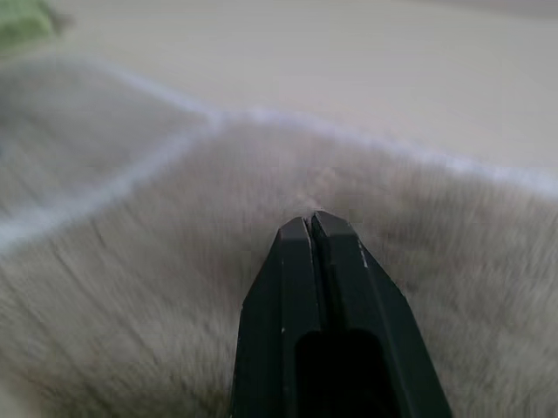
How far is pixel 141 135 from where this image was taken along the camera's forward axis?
5.70 inches

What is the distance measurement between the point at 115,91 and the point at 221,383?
15.6 cm

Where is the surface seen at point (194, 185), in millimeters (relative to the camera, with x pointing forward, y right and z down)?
(119, -28, -8)

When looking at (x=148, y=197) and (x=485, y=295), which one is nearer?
(x=485, y=295)

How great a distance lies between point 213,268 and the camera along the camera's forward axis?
0.10 m

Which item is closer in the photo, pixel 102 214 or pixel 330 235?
pixel 330 235

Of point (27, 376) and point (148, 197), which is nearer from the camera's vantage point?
point (27, 376)

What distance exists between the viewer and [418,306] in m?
0.08

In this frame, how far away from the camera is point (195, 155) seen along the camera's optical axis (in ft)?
0.43

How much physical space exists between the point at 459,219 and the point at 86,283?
0.334 feet

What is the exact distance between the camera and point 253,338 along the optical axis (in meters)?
0.06

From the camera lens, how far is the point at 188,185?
0.391 ft

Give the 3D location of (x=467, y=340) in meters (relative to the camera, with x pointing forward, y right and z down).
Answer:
(0.073, 0.041, 0.028)

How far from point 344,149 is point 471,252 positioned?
2.10 inches

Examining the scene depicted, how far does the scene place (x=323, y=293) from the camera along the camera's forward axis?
6.8 centimetres

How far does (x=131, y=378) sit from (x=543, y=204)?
10.9 centimetres

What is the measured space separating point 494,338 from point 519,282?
1.6cm

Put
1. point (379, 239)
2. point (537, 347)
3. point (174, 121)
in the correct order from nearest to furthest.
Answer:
point (537, 347) → point (379, 239) → point (174, 121)

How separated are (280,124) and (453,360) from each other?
0.330ft

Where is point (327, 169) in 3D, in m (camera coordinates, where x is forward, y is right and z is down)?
(0.118, 0.018, -0.014)

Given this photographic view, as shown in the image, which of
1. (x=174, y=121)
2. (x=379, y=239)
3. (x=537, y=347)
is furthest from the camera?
(x=174, y=121)

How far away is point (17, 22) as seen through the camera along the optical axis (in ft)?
0.89

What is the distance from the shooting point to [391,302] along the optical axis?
0.207ft
